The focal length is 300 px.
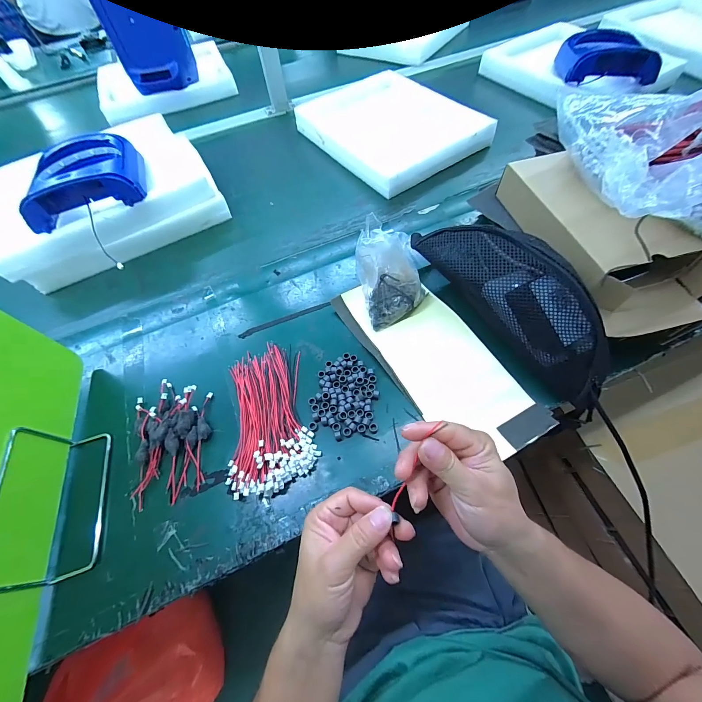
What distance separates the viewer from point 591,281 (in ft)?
1.17

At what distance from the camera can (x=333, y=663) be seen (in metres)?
0.23

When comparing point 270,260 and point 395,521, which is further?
point 270,260

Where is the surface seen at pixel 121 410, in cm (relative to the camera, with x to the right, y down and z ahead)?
(-30.3, 7.9, 40.2)

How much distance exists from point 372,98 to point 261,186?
0.35 metres

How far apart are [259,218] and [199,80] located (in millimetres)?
551

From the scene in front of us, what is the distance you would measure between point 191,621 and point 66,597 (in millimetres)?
577

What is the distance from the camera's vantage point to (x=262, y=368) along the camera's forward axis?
1.319 feet

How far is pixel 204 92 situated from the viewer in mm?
776

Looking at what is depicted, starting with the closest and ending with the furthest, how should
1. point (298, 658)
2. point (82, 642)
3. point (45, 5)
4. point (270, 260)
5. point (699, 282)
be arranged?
1. point (298, 658)
2. point (82, 642)
3. point (699, 282)
4. point (270, 260)
5. point (45, 5)

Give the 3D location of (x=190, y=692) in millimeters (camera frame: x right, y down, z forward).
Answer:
(-354, 755, 671)

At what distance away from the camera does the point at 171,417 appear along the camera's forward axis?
371mm

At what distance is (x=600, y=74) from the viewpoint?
62.4 centimetres

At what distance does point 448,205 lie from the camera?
54.9 cm

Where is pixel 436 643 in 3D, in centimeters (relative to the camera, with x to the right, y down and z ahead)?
(8.8, 29.8, 31.0)

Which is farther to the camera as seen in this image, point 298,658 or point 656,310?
point 656,310

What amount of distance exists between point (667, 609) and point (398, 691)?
478 millimetres

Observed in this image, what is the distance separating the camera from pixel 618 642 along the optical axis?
0.769ft

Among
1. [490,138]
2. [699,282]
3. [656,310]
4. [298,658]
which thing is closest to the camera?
[298,658]

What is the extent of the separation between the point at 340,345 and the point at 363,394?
0.273 ft

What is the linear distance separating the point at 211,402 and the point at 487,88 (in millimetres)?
951

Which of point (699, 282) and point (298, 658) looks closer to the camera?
point (298, 658)

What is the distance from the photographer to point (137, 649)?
632mm
